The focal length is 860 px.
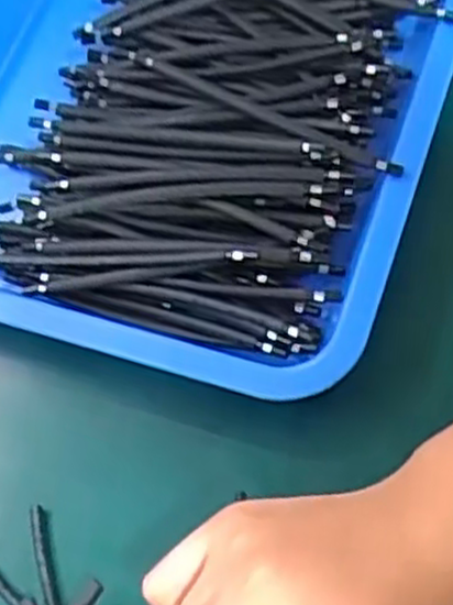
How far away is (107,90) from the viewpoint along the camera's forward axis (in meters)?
0.43

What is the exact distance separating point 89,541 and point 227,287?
0.13m

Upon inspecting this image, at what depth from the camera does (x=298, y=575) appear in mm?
266

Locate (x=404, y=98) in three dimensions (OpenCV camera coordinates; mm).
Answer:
(87, -99, 427)

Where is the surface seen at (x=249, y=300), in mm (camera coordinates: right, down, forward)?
(10, 0, 381)

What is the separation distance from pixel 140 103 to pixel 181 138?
0.107ft

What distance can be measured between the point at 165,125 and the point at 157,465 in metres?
0.16

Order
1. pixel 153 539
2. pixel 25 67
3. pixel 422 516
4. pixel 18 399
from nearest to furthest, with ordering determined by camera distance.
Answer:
pixel 422 516 < pixel 153 539 < pixel 18 399 < pixel 25 67

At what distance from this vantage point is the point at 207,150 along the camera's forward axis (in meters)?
0.40

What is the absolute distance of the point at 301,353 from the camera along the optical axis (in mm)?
377

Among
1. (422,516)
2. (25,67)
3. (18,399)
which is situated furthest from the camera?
(25,67)

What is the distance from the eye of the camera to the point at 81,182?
406 millimetres

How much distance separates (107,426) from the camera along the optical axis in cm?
39.2

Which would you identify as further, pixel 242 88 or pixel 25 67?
pixel 25 67

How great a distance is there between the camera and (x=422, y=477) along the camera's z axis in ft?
1.02

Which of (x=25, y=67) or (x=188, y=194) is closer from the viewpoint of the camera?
(x=188, y=194)

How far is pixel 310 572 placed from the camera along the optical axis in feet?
0.88

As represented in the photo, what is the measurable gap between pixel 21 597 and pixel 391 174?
0.24 meters

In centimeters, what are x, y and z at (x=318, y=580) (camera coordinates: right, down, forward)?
(2.9, 8.8, 26.5)

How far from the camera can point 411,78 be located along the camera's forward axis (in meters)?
0.43

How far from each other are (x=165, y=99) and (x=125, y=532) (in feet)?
0.67

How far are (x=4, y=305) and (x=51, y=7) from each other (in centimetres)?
20.3

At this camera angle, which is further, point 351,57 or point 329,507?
point 351,57
